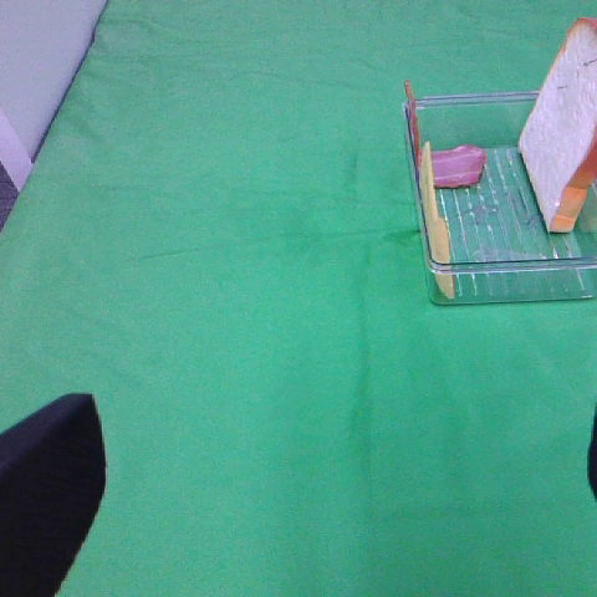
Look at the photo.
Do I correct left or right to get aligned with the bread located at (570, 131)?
right
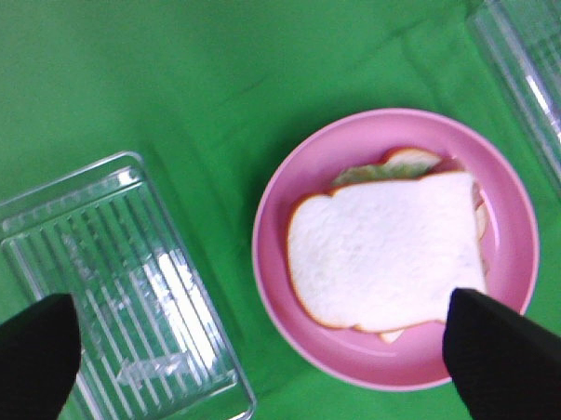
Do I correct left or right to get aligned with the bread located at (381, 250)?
right
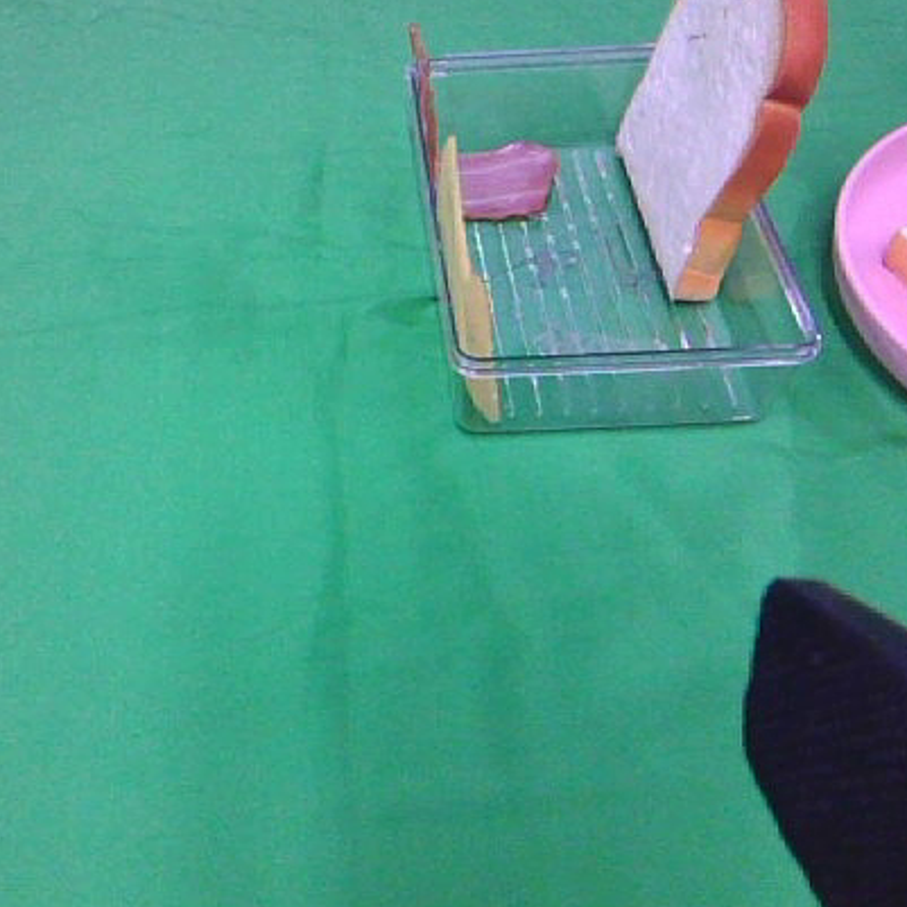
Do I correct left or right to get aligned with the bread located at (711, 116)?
right
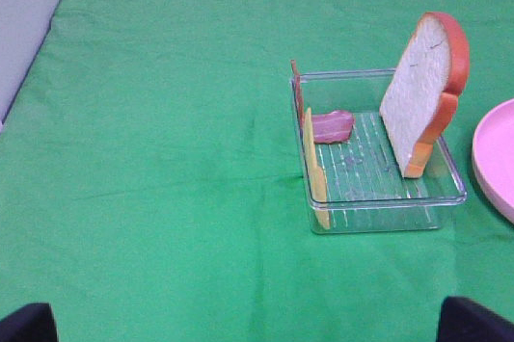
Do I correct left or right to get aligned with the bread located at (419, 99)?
right
